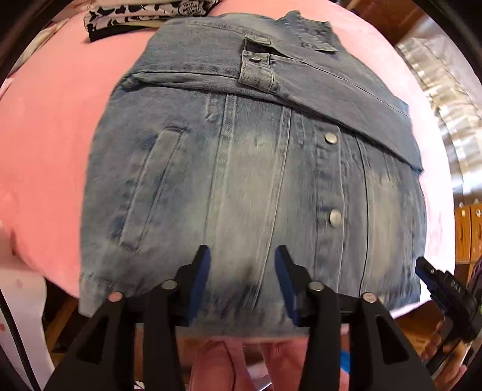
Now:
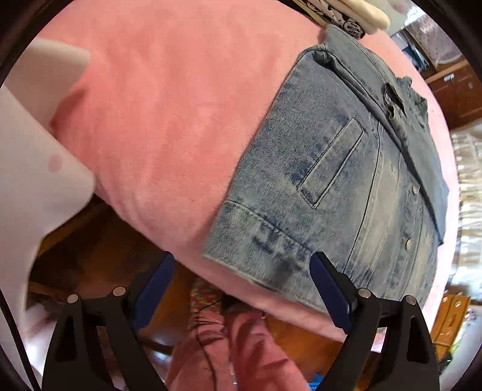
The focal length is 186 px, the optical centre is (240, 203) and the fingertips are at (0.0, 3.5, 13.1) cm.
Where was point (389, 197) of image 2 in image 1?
[253, 186]
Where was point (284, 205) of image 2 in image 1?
[110, 264]
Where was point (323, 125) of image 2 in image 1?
[121, 173]
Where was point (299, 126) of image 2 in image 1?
[100, 192]
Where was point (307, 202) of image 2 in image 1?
[129, 252]
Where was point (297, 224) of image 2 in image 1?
[125, 274]
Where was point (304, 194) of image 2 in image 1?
[124, 246]
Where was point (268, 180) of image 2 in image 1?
[97, 249]
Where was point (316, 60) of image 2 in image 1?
[127, 90]
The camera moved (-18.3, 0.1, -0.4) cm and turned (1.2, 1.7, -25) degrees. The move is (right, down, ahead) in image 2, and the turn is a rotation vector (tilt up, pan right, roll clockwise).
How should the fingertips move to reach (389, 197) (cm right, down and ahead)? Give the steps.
In image 1: (253, 186)
Lens distortion: too large to triangulate
Depth: about 18.9 cm
Right of the camera: about 19.9 cm
Down from the camera: about -0.8 cm
Offset = (right, down, depth) - fingertips = (19.9, -0.8, 18.9) - (0.0, 3.5, 13.1) = (19.9, -4.3, 5.8) cm
If I closed now, would that point be between the fingertips? no
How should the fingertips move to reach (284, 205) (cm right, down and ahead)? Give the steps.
In image 1: (110, 264)
Lens distortion: too large to triangulate
Depth: about 14.6 cm
Right of the camera: about 3.6 cm
Down from the camera: about 0.2 cm
Offset = (right, down, depth) - fingertips = (3.6, 0.2, 14.6) - (0.0, 3.5, 13.1) = (3.6, -3.3, 1.5) cm
If I closed now, would that point be between the fingertips? no
